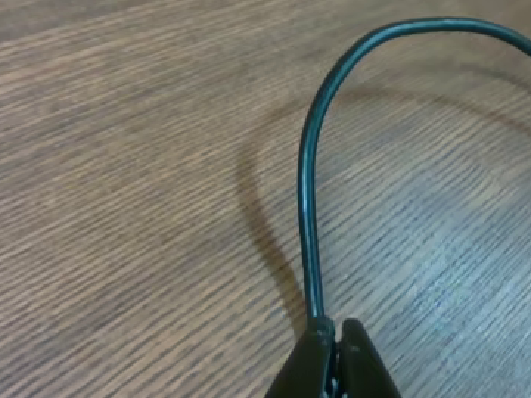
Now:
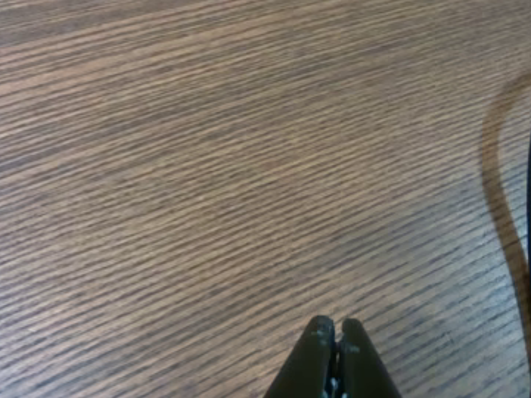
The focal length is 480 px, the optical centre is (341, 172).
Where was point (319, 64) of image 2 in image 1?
[74, 117]
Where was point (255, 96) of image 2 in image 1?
[0, 161]
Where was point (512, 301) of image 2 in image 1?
[290, 318]
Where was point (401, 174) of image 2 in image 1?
[171, 217]
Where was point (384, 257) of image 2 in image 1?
[156, 303]
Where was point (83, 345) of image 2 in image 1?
out of view
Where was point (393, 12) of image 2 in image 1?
[154, 55]
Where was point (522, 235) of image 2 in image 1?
[297, 253]
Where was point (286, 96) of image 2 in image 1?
[37, 156]
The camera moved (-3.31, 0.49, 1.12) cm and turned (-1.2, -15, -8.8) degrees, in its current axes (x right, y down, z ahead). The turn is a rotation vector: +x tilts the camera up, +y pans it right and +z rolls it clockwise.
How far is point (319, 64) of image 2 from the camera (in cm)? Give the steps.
In image 1: (74, 117)
Lens distortion: small
Corrected for the turn = (74, 117) rotated by (1.2, 15, 8.8) degrees = (230, 85)
Parallax in x = 230 - 319 = -89 px
Pixels from centre = 230 - 341 = -111 px
Depth = (focal length * move right - pixels from centre * move ahead) / parallax = (480 * (-3.31) - (-111) * 1.12) / (-89) = (-1588.8 - (-124.32)) / (-89) = -1464.48 / (-89) = 16.5 cm
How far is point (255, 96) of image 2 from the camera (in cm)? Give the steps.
In image 1: (0, 161)
Lens distortion: small
Corrected for the turn = (0, 161) rotated by (1.2, 15, 8.8) degrees = (167, 116)
Parallax in x = 167 - 255 = -88 px
Pixels from centre = 167 - 341 = -174 px
Depth = (focal length * move right - pixels from centre * move ahead) / parallax = (480 * (-3.31) - (-174) * 1.12) / (-88) = (-1588.8 - (-194.88)) / (-88) = -1393.92 / (-88) = 15.8 cm
